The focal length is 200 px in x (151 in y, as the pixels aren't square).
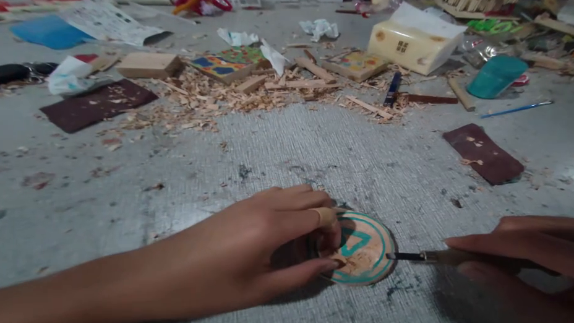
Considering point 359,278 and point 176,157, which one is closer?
point 359,278

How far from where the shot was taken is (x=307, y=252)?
16.1cm

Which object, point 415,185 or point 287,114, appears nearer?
point 415,185

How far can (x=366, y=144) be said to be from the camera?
0.838 ft

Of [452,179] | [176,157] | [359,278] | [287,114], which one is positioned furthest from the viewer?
[287,114]

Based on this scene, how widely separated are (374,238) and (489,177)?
18.2 centimetres

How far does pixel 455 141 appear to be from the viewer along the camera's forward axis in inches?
9.21

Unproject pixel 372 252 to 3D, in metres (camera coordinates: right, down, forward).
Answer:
(0.073, 0.105, 0.151)

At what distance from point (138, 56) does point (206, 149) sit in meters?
0.258

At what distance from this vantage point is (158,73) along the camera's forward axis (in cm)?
39.0

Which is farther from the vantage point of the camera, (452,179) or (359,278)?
(452,179)

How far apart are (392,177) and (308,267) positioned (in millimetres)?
156

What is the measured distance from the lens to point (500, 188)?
18.0 cm

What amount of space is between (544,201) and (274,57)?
1.520ft

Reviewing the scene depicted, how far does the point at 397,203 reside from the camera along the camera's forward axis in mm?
190

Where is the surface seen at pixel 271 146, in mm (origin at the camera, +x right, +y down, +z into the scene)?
(-17, -24, 273)

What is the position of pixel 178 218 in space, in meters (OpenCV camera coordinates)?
(-0.102, 0.076, 0.222)

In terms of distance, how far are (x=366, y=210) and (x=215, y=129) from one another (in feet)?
0.782

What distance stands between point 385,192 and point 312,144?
0.409 ft

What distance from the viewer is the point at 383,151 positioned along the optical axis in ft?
0.800

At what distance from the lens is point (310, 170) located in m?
0.240

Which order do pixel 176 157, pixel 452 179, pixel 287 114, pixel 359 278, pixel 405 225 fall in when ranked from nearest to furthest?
1. pixel 359 278
2. pixel 405 225
3. pixel 452 179
4. pixel 176 157
5. pixel 287 114

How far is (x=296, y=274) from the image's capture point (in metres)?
0.126
